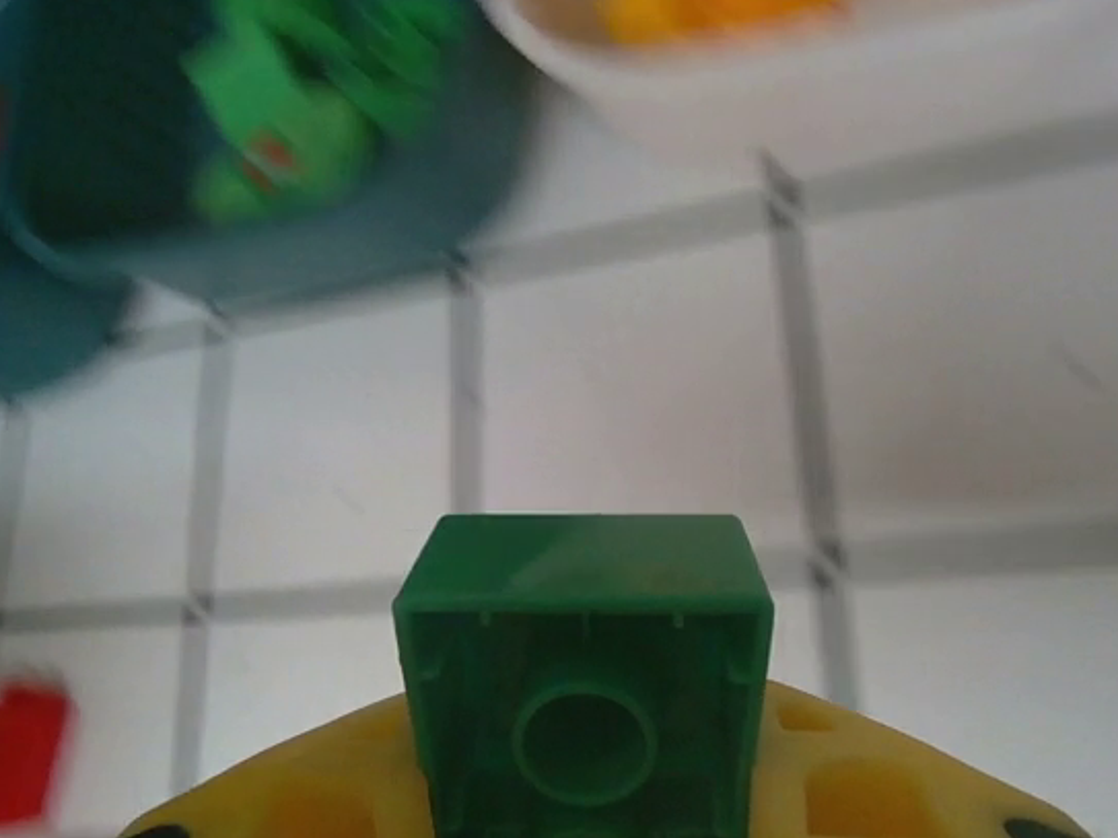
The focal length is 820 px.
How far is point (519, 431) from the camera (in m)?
0.239
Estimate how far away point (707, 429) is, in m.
0.219
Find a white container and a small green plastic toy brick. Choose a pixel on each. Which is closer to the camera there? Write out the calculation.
White container: pixel (931, 60), depth ≈ 17.9 cm
Small green plastic toy brick: pixel (583, 655), depth ≈ 6.6 cm
Comparison: 6.6 < 17.9
Closer to the camera: small green plastic toy brick
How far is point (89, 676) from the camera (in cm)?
27.6
